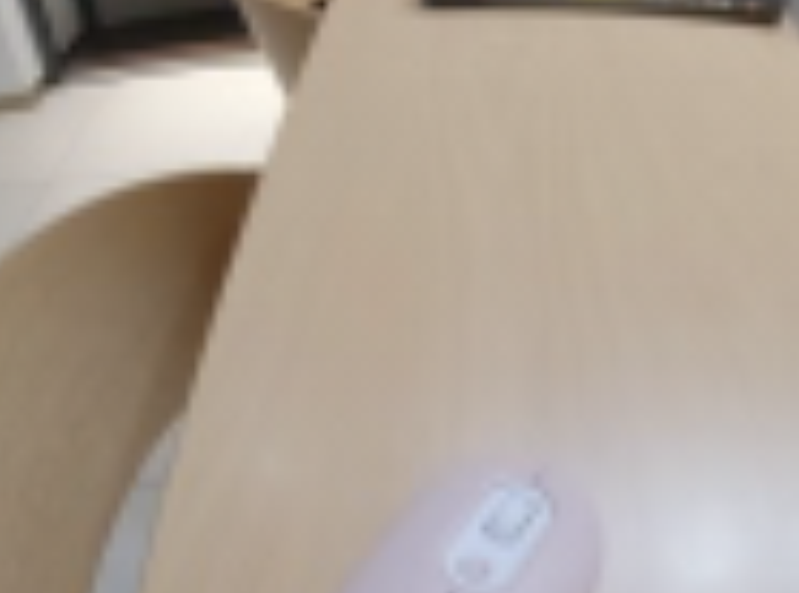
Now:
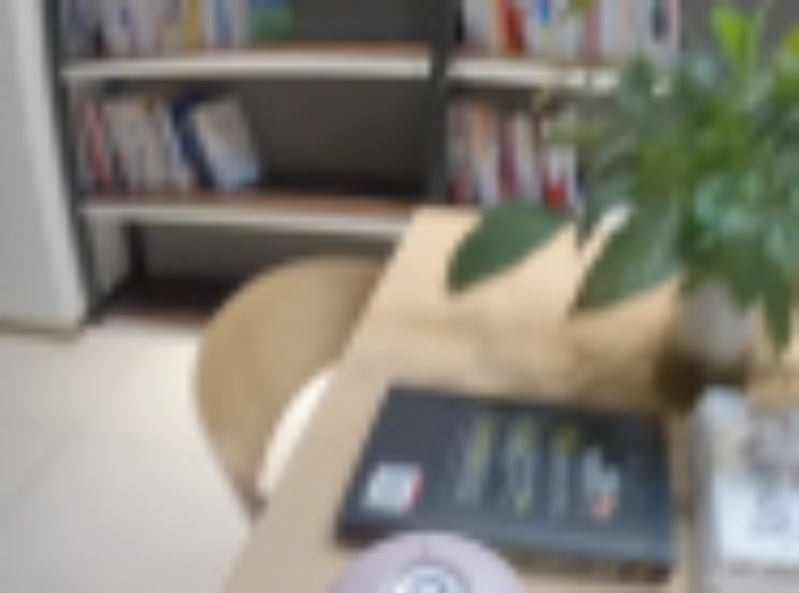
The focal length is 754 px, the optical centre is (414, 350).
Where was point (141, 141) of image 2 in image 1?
out of view
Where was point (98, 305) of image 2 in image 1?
[56, 66]
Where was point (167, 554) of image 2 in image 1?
hidden
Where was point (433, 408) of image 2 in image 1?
out of view
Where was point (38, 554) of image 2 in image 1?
hidden
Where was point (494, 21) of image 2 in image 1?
out of view
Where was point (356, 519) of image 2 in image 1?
out of view
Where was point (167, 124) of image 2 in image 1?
out of view
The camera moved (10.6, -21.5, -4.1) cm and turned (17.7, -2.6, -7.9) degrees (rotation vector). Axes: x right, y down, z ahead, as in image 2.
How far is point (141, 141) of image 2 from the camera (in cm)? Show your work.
In image 1: out of view, so can't triangulate
Estimated depth ≈ 208.3 cm
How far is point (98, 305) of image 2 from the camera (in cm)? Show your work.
In image 1: (56, 66)
Lens distortion: too large to triangulate
Estimated depth ≈ 237.4 cm
